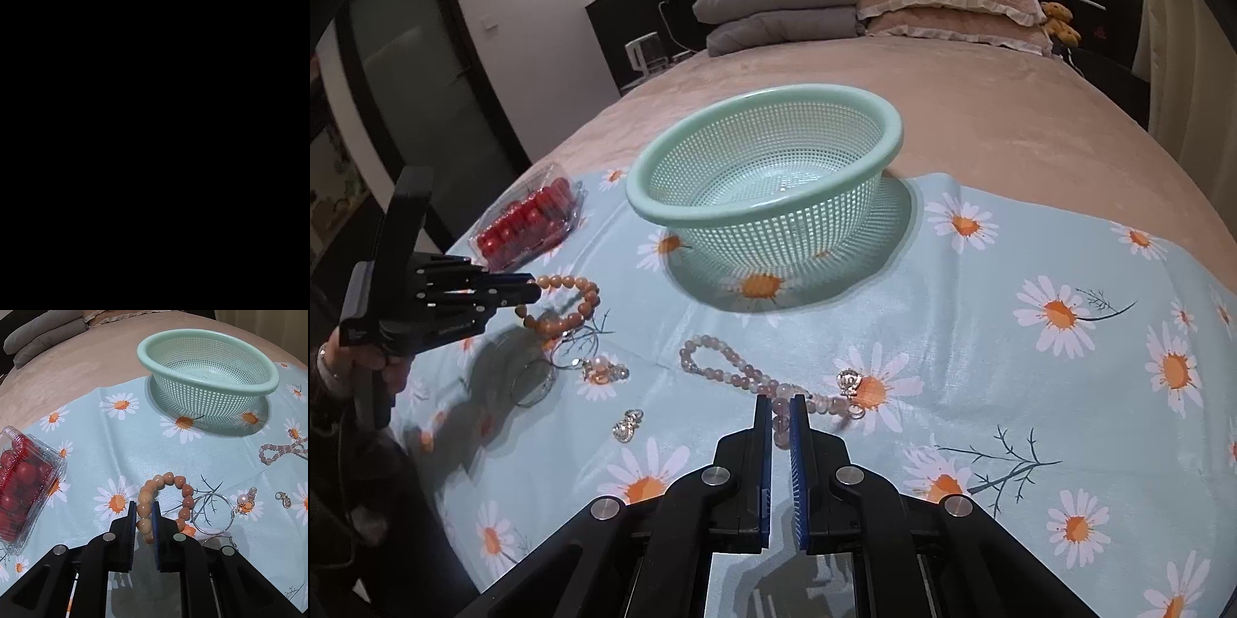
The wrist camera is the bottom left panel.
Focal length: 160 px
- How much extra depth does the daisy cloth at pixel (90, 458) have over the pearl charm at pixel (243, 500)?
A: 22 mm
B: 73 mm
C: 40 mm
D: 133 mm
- C: 40 mm
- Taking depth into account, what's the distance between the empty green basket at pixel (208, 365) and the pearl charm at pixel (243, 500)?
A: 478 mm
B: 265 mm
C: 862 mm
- B: 265 mm
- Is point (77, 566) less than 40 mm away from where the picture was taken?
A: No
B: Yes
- A: No
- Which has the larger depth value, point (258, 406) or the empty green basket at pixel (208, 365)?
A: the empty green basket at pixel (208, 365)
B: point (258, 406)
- A: the empty green basket at pixel (208, 365)
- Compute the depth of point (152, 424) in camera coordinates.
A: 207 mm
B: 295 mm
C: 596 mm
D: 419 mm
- A: 207 mm
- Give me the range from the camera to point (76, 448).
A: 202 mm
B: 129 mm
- A: 202 mm
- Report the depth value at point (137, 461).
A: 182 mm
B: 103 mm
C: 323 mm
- A: 182 mm
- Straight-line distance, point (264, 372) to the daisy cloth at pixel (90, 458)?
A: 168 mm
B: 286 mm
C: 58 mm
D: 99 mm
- B: 286 mm
